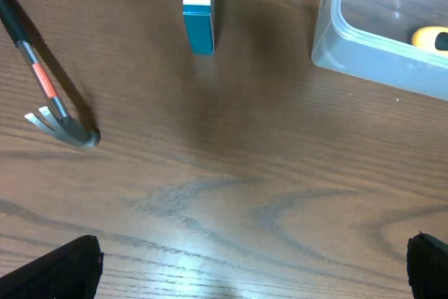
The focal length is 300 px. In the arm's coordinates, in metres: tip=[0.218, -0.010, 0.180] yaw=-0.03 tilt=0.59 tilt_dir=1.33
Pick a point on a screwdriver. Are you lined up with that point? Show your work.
Screwdriver: at (441, 39)
Spot straight below the gripper: (232, 201)
Error right in the image ~ 0.199 m
Error up in the image ~ 0.161 m
Image right, in the arm's axes = (cos(yaw), sin(yaw)) = (cos(-0.03), sin(-0.03)) = (1.000, -0.030)
Image up, in the arm's axes = (-sin(yaw), cos(yaw)) = (0.030, 1.000)
Move = error right * image right + error up * image up = 0.199 * (1.000, -0.030) + 0.161 * (0.030, 1.000) = (0.204, 0.155) m
Target = tip + move = (0.218, -0.010) + (0.204, 0.155) = (0.422, 0.145) m
Distance to move = sqrt(0.204**2 + 0.155**2) = 0.256 m
Lined up (within 0.02 m)? 0.256 >= 0.02, so no
